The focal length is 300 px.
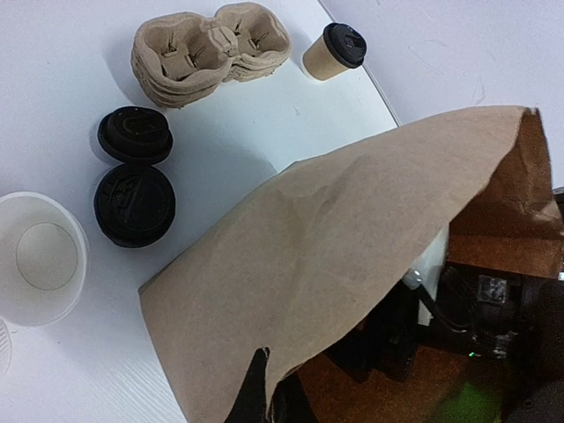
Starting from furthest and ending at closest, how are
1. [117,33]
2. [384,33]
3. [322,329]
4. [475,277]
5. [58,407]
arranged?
[384,33] → [117,33] → [58,407] → [475,277] → [322,329]

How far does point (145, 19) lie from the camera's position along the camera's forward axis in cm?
35.6

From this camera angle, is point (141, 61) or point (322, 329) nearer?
point (322, 329)

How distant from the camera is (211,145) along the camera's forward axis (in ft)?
1.272

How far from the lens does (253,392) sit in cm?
6.6

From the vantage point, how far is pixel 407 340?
0.145m

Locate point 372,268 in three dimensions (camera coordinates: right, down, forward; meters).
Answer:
(0.027, 0.017, 0.078)

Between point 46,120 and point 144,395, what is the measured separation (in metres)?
0.343

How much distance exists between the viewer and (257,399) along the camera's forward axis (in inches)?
2.47

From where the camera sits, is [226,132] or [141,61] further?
[226,132]

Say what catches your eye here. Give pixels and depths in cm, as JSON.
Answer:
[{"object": "takeout coffee", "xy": [335, 51], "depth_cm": 42.8}, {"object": "empty white cup", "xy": [40, 256], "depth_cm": 21.6}]

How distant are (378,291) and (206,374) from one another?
0.311 ft

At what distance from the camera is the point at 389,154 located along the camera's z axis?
10.4 centimetres

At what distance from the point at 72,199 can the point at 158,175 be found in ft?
0.343

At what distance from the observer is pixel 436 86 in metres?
0.580

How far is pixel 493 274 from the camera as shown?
14.5cm

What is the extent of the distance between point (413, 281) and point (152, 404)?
1.069 feet

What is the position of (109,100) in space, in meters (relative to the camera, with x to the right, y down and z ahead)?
(-0.203, -0.132, 0.318)
